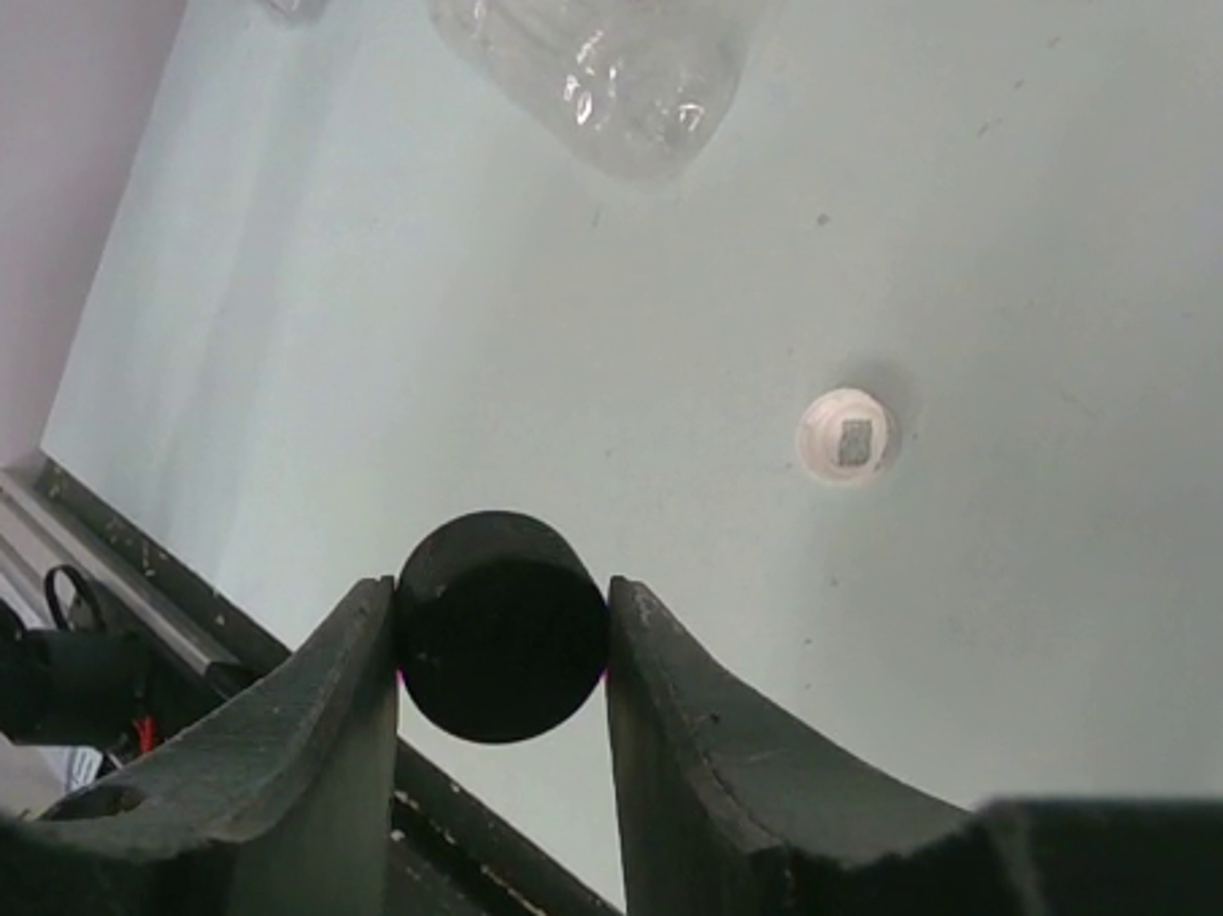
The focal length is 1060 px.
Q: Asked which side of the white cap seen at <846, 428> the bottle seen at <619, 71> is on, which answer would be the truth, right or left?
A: Left.
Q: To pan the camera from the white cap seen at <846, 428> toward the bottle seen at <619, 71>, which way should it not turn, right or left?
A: Right.
